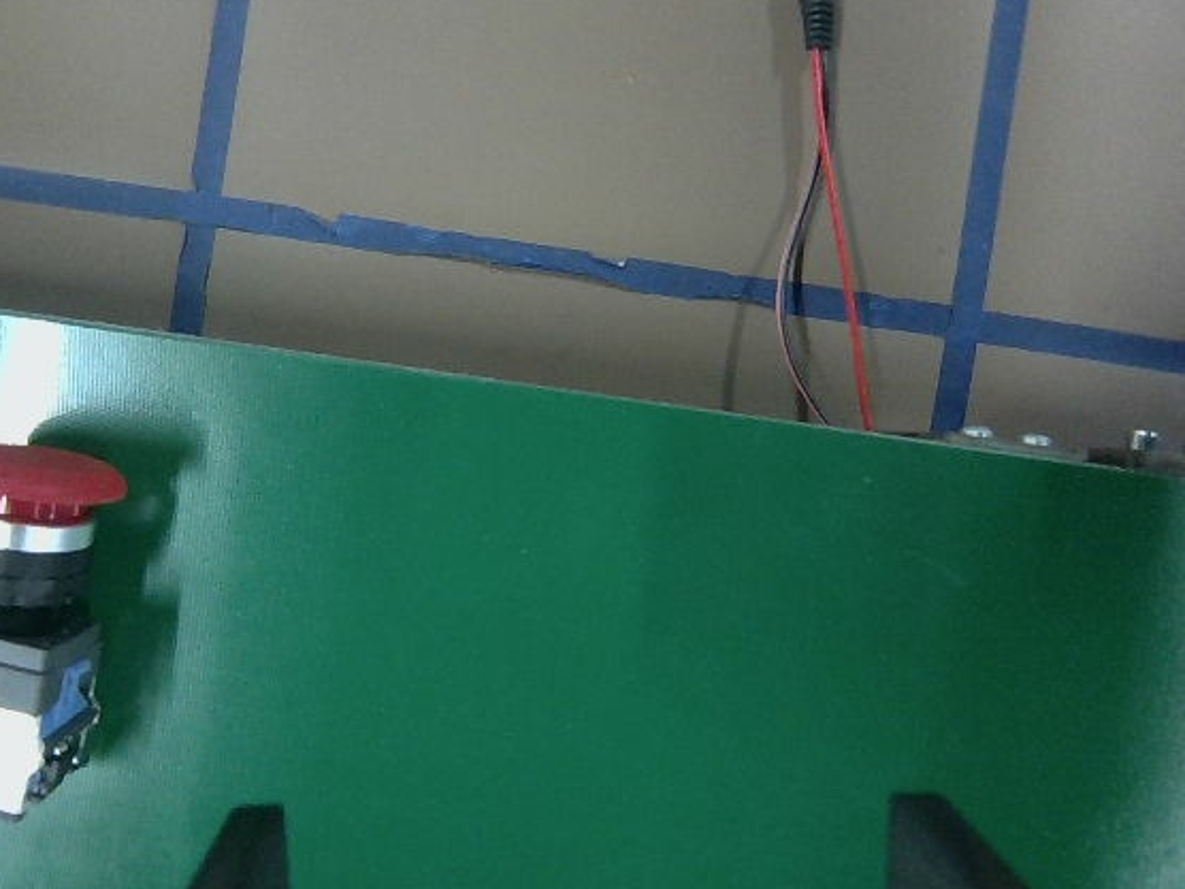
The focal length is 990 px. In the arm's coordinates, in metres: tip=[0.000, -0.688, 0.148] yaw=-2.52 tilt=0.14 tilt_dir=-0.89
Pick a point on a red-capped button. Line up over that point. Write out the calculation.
Red-capped button: pixel (22, 482)
Going straight down, the gripper lands at: (561, 711)
Offset right in the picture: about -0.116 m
Offset up in the picture: about 0.057 m
Picture right, in the arm's axes = (cos(yaw), sin(yaw)) = (cos(-2.52), sin(-2.52)) = (-0.813, -0.582)
Picture up, in the arm's axes = (-sin(yaw), cos(yaw)) = (0.582, -0.813)
Move = offset right * picture right + offset up * picture up = -0.116 * (-0.813, -0.582) + 0.057 * (0.582, -0.813) = (0.127, 0.021) m
Goal = tip + move = (0.000, -0.688) + (0.127, 0.021) = (0.127, -0.667) m
Length of the move = sqrt(0.127^2 + 0.021^2) = 0.129 m
Already lined up (within 0.02 m)? 0.129 >= 0.02, so no
